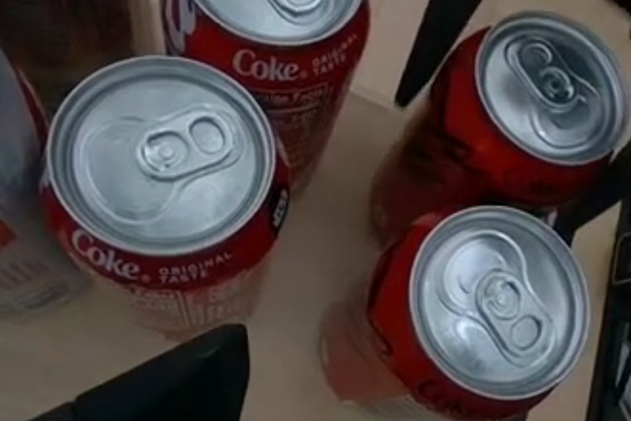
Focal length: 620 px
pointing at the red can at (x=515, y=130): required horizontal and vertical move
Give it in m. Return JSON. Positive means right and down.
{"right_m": 0.022, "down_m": -0.025}
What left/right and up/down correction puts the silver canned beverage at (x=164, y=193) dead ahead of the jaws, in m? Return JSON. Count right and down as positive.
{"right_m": -0.071, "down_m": -0.016}
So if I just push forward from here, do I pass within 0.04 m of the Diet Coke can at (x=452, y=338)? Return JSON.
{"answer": true}
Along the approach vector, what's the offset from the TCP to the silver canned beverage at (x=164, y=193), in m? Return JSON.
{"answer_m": 0.052}
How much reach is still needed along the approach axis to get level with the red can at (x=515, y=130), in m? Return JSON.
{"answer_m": 0.093}
